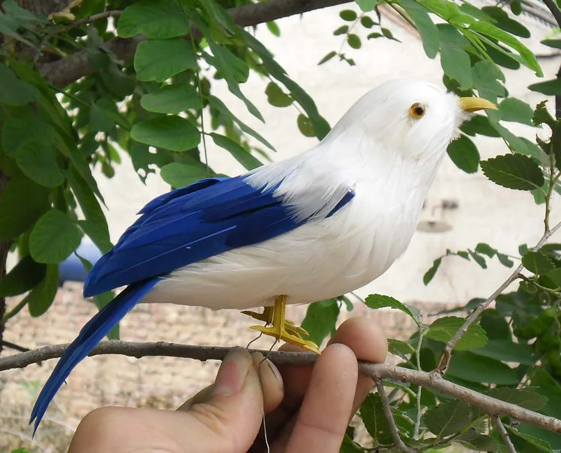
The real-world width of the artificial bird model is close to 83 mm.
Seen from the camera, the artificial bird model lies at a depth of 401 mm.
The true length of the artificial bird model, not its pixel size, is 245 mm.
